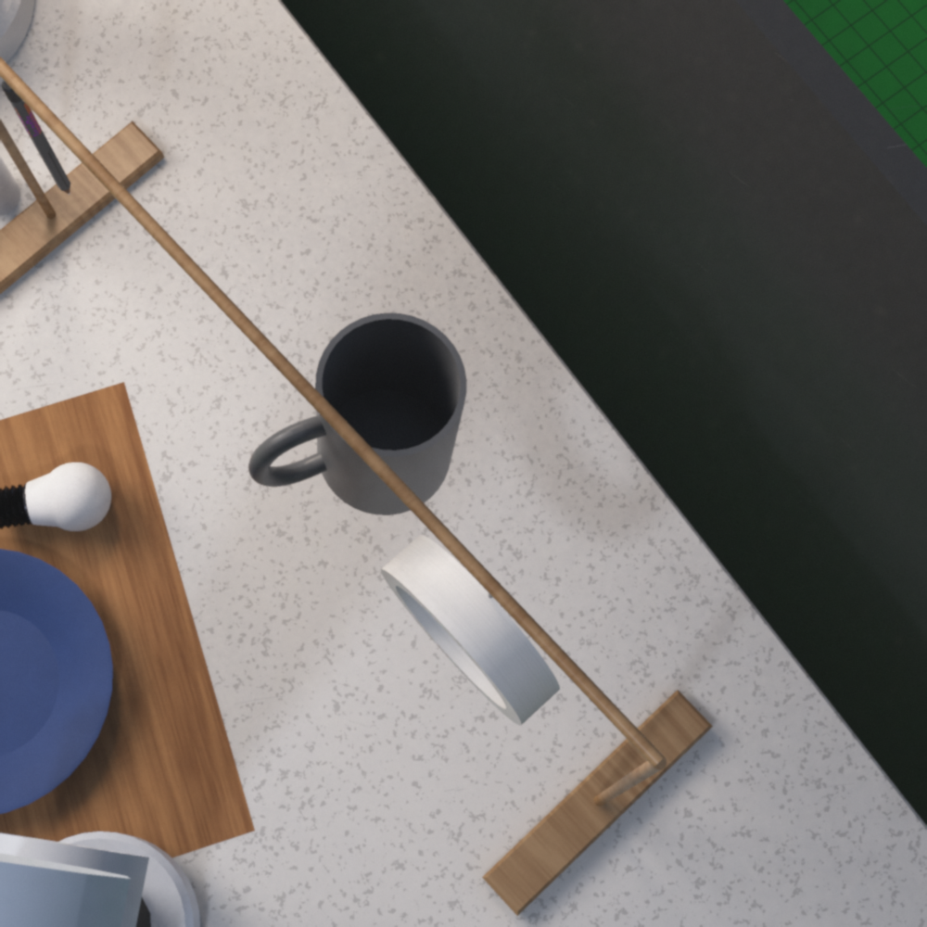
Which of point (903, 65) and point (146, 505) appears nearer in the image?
point (146, 505)

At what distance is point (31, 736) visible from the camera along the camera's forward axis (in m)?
1.043

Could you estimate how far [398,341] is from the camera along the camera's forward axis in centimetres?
81.9

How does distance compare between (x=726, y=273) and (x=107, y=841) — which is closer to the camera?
(x=107, y=841)

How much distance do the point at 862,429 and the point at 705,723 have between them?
0.743ft

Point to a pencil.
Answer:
(38, 138)

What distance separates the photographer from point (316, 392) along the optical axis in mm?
759

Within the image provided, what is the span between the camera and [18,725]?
3.428ft

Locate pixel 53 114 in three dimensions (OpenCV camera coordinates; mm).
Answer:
(-185, -157, 790)

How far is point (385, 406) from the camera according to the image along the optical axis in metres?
0.887

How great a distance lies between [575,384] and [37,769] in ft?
1.315

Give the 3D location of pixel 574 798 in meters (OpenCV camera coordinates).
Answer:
(0.065, 0.197, 1.028)

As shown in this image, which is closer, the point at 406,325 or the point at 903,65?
the point at 406,325

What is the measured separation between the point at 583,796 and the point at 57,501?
0.357 meters

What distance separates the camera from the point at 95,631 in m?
1.044

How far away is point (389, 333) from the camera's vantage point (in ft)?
2.653

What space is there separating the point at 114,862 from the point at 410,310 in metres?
0.412

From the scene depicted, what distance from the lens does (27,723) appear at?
3.429ft
